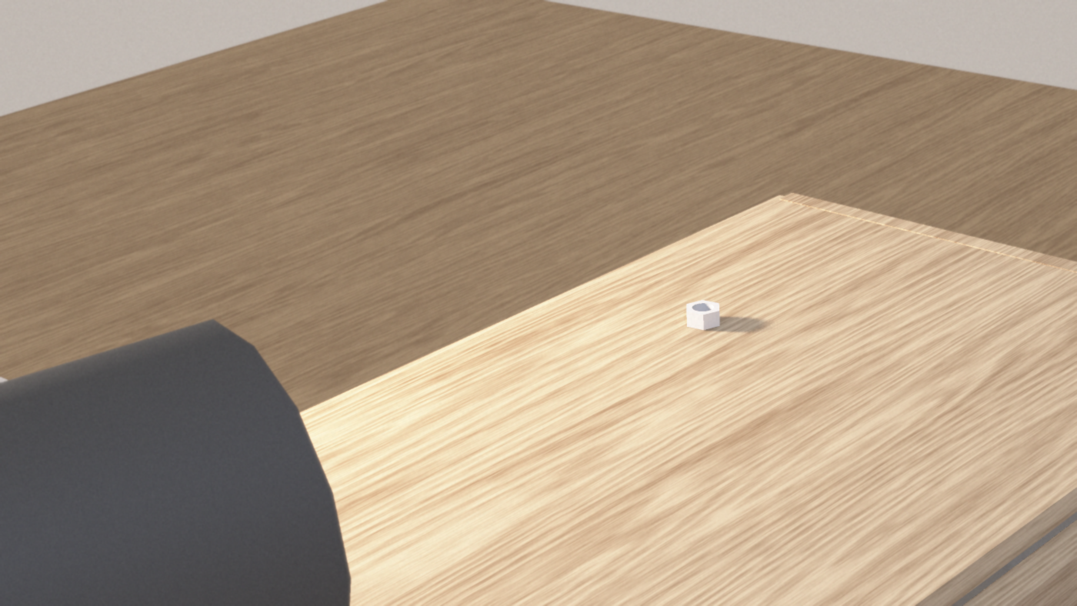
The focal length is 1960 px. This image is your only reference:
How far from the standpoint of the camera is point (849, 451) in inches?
26.29

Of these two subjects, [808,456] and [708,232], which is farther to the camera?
[708,232]

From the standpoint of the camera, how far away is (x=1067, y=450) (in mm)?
660

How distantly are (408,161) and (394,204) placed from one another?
0.336 m

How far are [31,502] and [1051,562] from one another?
374mm

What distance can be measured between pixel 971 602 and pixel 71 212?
4.500 meters

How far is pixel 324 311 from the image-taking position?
13.845 ft

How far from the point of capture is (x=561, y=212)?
4.710 m

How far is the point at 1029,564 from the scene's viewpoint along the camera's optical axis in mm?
616

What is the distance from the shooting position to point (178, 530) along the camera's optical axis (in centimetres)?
35.1

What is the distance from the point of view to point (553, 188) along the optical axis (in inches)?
192.01

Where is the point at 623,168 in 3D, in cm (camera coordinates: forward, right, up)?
(499.0, 21.6, 34.4)

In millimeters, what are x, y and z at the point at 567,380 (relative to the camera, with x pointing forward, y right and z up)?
(732, 11, -29)

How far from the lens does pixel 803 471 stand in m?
0.656

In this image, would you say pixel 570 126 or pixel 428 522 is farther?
pixel 570 126

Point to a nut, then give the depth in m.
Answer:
[702,314], 0.765 m

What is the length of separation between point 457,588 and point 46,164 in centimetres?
486.8

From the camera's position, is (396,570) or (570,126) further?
(570,126)
